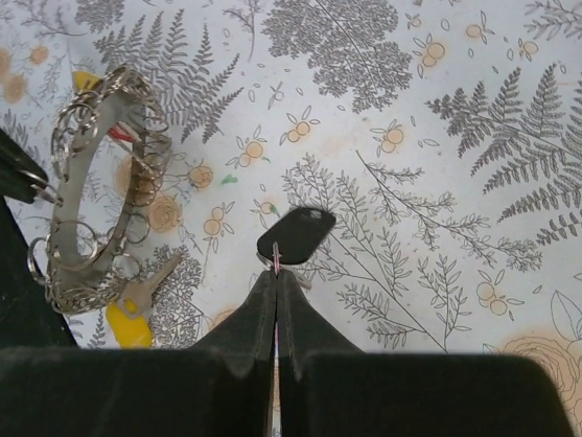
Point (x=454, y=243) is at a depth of 23.6 cm.
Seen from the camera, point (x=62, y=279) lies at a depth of 20.3 cm.
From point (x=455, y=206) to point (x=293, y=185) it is 10.0 cm.
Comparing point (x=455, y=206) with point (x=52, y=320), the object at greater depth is point (x=52, y=320).
